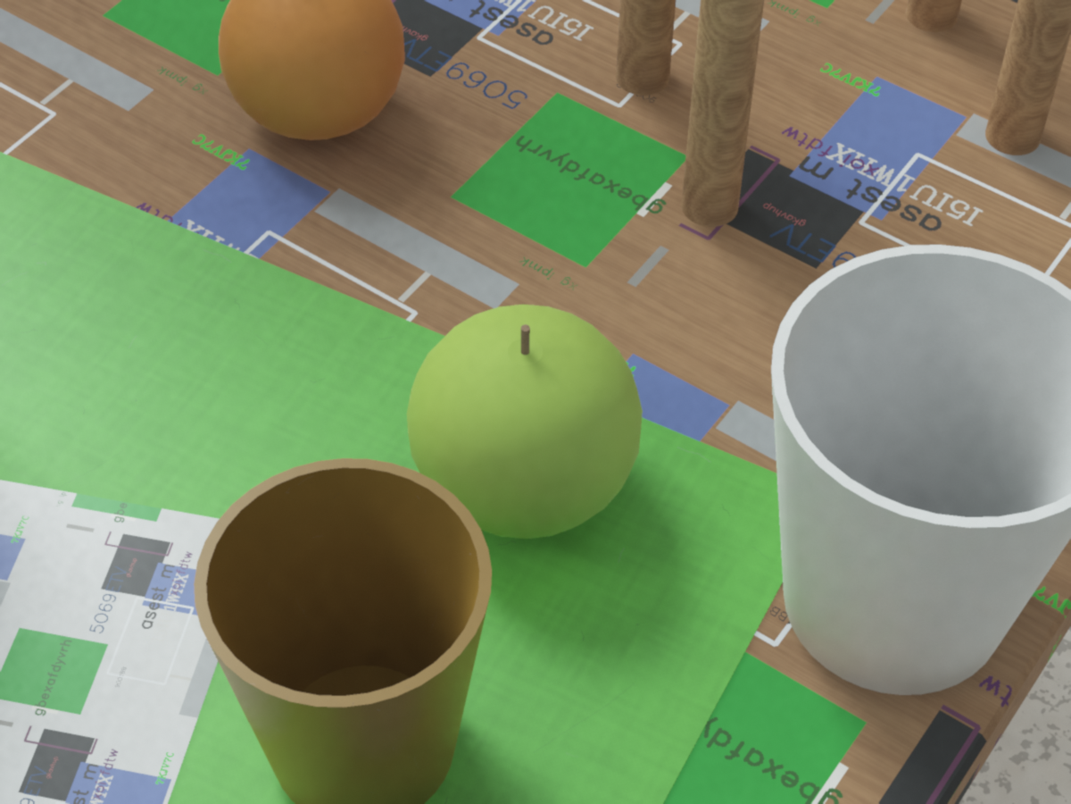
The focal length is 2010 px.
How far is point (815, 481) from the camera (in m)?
0.495
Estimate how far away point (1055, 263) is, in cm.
66.8
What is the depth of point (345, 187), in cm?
68.7
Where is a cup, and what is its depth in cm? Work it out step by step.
Position in the image: (929, 431)
Edge pixels: (921, 245), (921, 693)
Size in the image = 693 - 245 = 448 px
Physical size ≈ 12.6 cm
Distance = focal length × physical size / size in the image = 2010 × 12.6 / 448 = 56.5 cm
